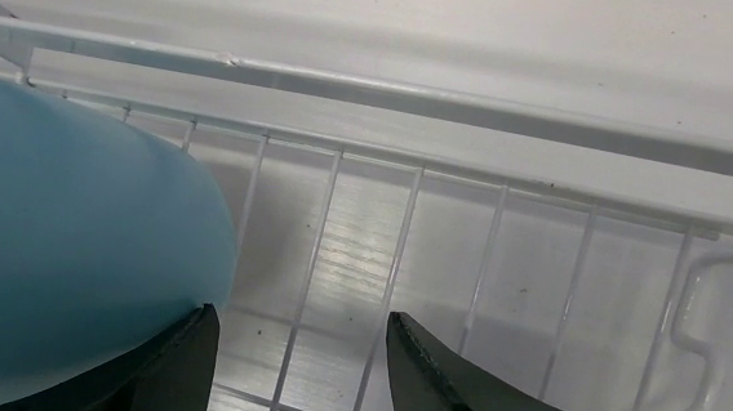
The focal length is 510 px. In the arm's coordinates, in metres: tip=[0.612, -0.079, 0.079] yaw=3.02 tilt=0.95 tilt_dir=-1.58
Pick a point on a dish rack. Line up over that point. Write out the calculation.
Dish rack: pixel (590, 299)
Going straight down, the gripper lands at: (329, 312)
Offset right in the picture ≈ 0.100 m
Offset up in the picture ≈ 0.007 m
Picture right, in the arm's axes = (cos(yaw), sin(yaw)) = (cos(3.02), sin(3.02)) = (-0.993, 0.121)
Picture up, in the arm's axes = (-sin(yaw), cos(yaw)) = (-0.121, -0.993)
Move = offset right * picture right + offset up * picture up = 0.100 * (-0.993, 0.121) + 0.007 * (-0.121, -0.993) = (-0.100, 0.005) m
New position = tip + move = (0.612, -0.079) + (-0.100, 0.005) = (0.512, -0.074) m
Length of the move = sqrt((-0.100)^2 + 0.005^2) = 0.100 m
Lined up before moving (within 0.02 m)? 0.100 >= 0.02, so no
